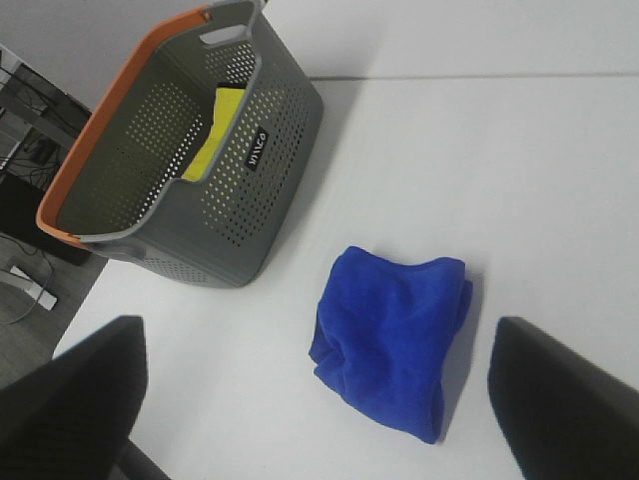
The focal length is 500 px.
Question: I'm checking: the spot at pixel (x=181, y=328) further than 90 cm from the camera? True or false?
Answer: false

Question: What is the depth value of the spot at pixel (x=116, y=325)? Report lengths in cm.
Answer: 10.8

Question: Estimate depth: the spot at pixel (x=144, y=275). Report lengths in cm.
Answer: 77.0

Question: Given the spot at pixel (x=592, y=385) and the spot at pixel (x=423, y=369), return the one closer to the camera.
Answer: spot at pixel (x=592, y=385)

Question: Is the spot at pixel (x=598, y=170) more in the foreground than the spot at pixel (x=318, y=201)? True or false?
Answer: true

